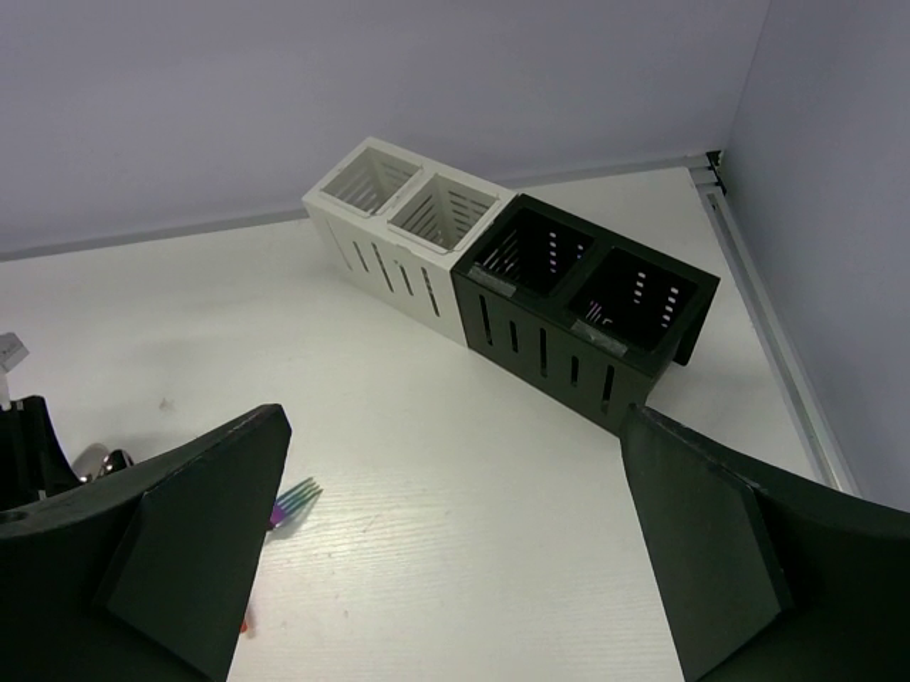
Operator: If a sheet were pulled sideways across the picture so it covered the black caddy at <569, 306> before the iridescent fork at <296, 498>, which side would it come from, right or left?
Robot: Right
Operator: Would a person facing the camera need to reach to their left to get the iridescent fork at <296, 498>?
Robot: No
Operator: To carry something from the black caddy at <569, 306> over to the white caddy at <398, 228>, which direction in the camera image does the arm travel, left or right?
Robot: Left
